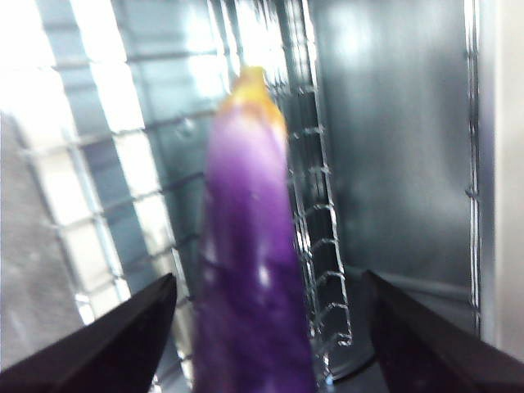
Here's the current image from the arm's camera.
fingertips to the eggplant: 2.5cm
